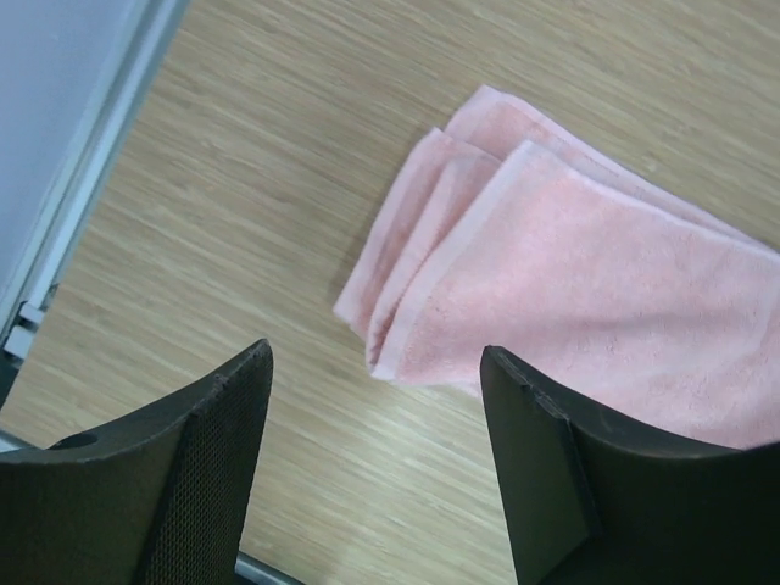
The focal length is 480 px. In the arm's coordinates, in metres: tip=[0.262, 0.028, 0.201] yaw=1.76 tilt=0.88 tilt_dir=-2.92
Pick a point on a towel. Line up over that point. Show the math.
Towel: pixel (529, 246)
Going straight down, the gripper lands at: (391, 320)
Offset right in the picture ≈ 0.094 m
Offset up in the picture ≈ 0.051 m
Picture right, in the arm's axes = (cos(yaw), sin(yaw)) = (cos(1.76), sin(1.76)) = (-0.188, 0.982)
Picture up, in the arm's axes = (-sin(yaw), cos(yaw)) = (-0.982, -0.188)
Move = offset right × picture right + offset up × picture up = 0.094 × (-0.188, 0.982) + 0.051 × (-0.982, -0.188) = (-0.068, 0.083) m
New position = tip + move = (0.262, 0.028) + (-0.068, 0.083) = (0.194, 0.111) m
Distance to move = √((-0.068)² + 0.083²) = 0.107 m
Already lined up (within 0.02 m)? 0.107 ≥ 0.02, so no
